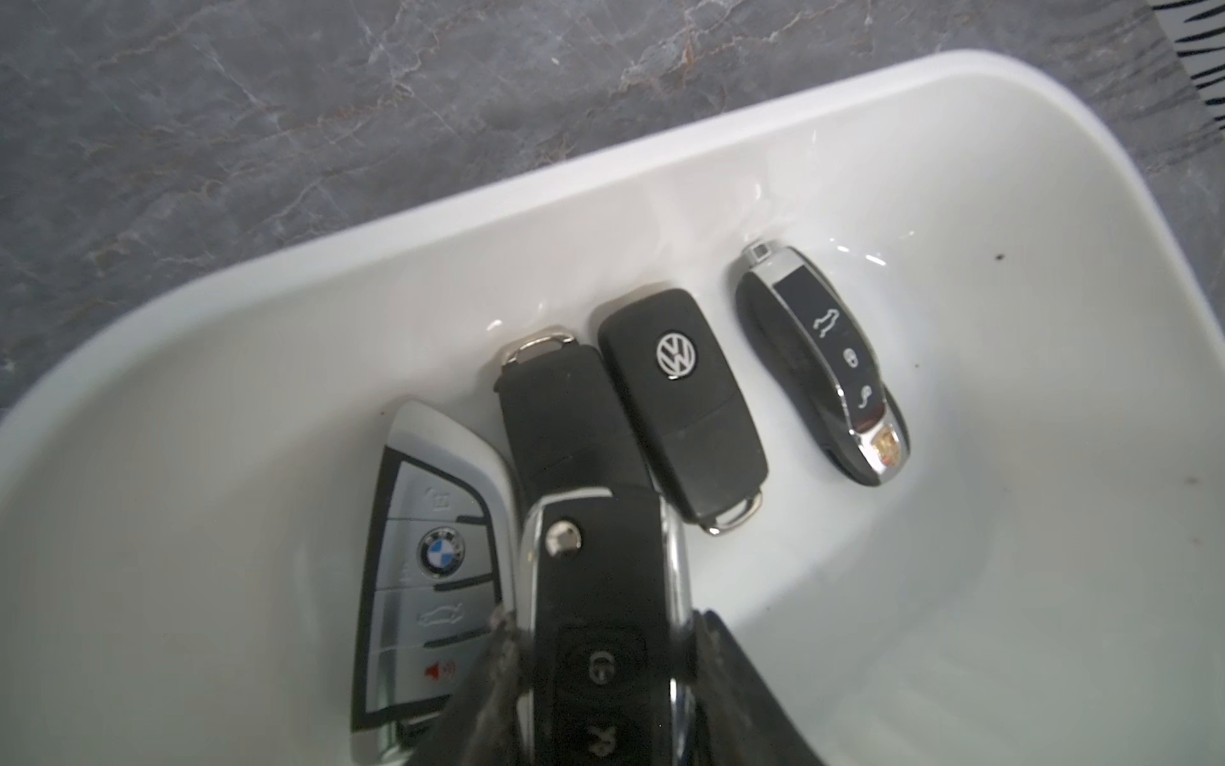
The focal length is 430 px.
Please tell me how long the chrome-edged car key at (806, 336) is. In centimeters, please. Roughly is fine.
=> About 8 centimeters.
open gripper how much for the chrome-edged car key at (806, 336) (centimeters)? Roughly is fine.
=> About 3 centimeters.
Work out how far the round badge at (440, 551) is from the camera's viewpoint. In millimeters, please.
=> About 106 millimeters.
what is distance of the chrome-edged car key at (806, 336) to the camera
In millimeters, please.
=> About 133 millimeters.
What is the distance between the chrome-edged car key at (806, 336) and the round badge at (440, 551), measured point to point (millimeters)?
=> About 118 millimeters.
